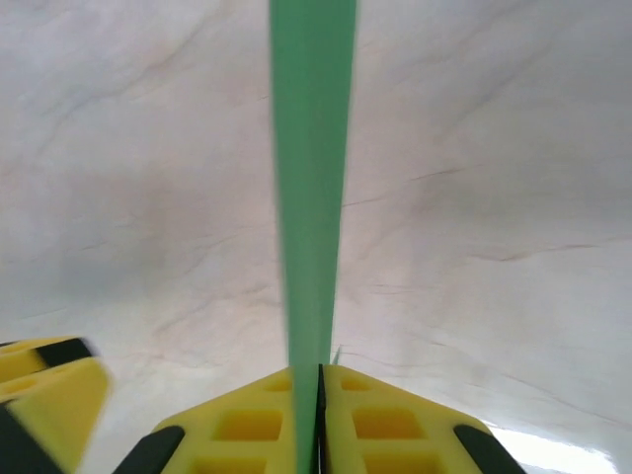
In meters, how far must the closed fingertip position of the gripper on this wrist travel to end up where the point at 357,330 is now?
0.134

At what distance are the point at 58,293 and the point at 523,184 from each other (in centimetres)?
35.9

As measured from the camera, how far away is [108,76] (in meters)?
0.303

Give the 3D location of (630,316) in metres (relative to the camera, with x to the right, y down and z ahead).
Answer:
(0.142, 0.035, 0.171)

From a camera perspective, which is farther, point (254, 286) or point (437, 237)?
point (254, 286)

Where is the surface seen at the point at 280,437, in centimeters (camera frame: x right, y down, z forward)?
(-0.5, 3.2, 6.1)

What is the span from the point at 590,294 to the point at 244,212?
0.193 metres

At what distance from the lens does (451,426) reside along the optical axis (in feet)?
0.202

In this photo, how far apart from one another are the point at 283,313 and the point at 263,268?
0.103 ft

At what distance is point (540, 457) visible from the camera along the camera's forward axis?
0.186m

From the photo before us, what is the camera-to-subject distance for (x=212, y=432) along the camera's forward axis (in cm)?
6.2

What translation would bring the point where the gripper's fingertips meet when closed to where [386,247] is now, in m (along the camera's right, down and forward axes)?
(0.040, -0.030, 0.123)

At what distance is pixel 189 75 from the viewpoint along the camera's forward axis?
0.270 metres

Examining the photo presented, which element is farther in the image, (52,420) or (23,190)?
(23,190)

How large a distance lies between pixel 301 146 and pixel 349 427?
19.7 cm

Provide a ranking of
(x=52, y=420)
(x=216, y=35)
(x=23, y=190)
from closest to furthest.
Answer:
(x=52, y=420), (x=216, y=35), (x=23, y=190)

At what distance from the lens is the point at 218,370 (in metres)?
0.263

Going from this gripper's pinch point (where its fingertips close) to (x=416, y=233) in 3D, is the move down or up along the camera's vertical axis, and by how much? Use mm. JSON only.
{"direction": "up", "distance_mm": 38}

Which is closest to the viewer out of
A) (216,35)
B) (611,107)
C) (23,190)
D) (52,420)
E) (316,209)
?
(52,420)

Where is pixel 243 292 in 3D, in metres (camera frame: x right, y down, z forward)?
(-0.044, 0.035, 0.254)

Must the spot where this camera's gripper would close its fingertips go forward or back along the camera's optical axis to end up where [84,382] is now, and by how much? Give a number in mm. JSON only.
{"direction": "forward", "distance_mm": 58}

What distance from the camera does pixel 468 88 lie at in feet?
0.647

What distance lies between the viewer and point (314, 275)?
9.37 inches

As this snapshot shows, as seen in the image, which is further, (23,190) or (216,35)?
(23,190)

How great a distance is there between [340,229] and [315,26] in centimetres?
12.4

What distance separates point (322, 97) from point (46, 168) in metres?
0.259

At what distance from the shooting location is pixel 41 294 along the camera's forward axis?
34.0 centimetres
